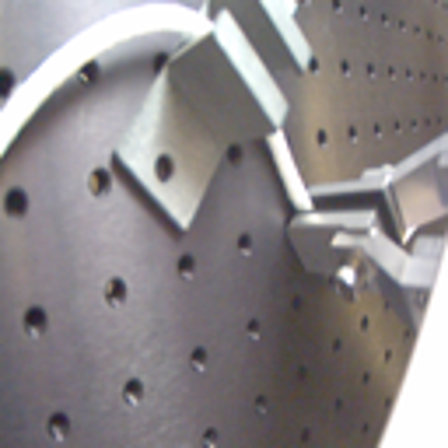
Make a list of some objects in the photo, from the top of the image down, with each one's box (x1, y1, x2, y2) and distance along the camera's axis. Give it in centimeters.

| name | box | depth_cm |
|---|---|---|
| silver metal bracket | [116, 0, 312, 231] | 10.7 |
| white curved tube | [0, 4, 214, 161] | 9.1 |
| white curved tube | [266, 130, 315, 210] | 13.6 |

